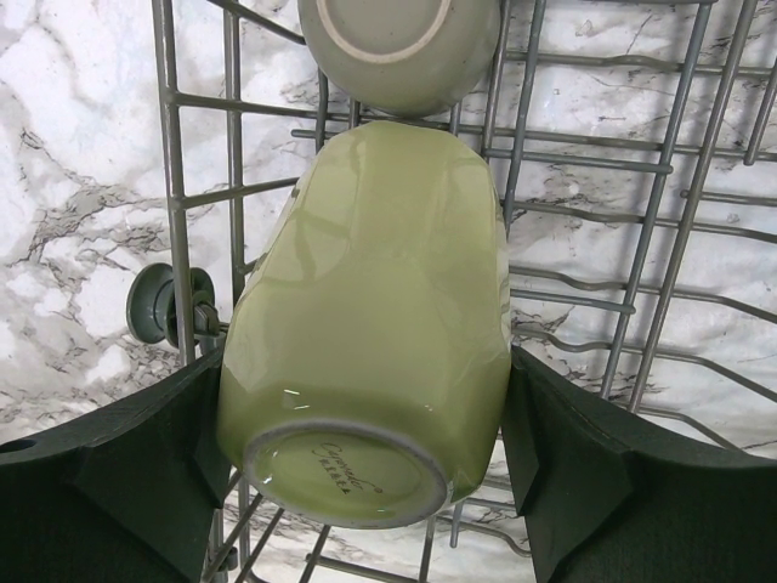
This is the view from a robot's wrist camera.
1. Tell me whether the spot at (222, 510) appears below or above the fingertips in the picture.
Below.
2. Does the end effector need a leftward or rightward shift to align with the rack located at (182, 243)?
left
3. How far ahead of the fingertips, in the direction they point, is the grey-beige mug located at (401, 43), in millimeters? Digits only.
62
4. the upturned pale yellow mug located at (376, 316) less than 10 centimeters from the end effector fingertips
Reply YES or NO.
YES.
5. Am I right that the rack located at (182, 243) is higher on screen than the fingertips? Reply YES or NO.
YES.
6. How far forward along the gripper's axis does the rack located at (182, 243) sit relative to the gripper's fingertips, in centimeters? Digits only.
2.3
